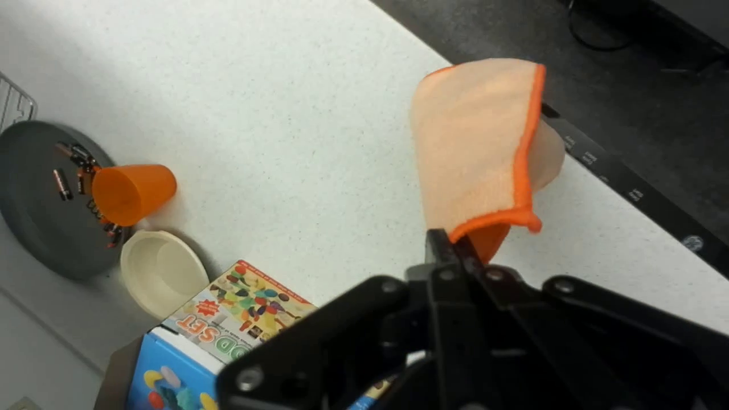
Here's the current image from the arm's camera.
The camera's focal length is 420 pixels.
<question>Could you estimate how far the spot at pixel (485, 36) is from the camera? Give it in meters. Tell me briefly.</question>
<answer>The depth at the spot at pixel (485, 36) is 1.212m.</answer>
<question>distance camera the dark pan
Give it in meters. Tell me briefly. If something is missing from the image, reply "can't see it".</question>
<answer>The depth at the dark pan is 0.689m.</answer>
